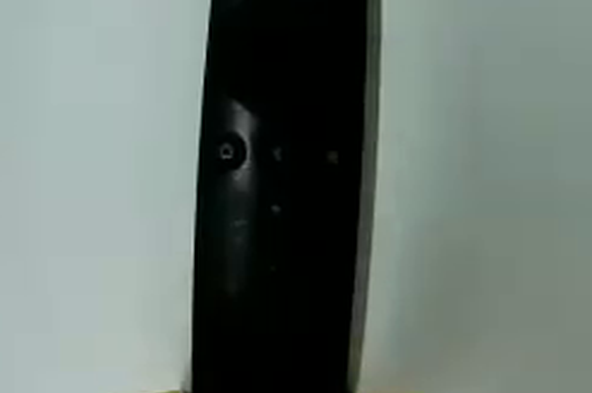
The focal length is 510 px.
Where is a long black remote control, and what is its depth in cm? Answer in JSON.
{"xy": [281, 137], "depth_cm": 10.9}
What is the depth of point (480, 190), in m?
0.12
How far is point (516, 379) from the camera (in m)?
0.12
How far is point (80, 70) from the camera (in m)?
0.13
